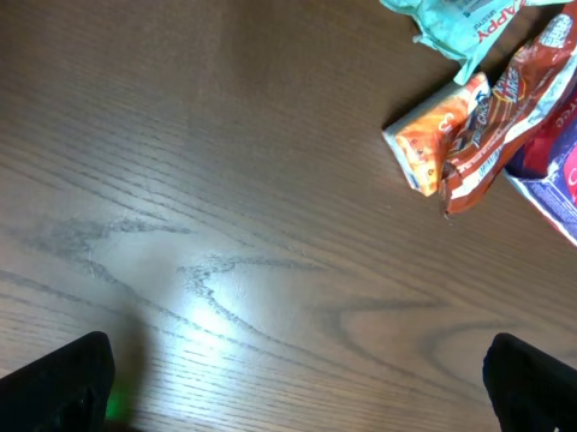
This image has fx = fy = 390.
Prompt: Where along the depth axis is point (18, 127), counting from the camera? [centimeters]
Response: approximately 24.8 centimeters

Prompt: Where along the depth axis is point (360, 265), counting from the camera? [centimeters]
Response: approximately 31.0 centimeters

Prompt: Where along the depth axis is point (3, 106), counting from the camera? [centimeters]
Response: approximately 24.3 centimeters

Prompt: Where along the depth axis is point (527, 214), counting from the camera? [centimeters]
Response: approximately 31.6 centimeters

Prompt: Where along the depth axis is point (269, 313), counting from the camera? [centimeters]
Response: approximately 31.2 centimeters

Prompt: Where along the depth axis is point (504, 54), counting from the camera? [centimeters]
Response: approximately 27.3 centimeters

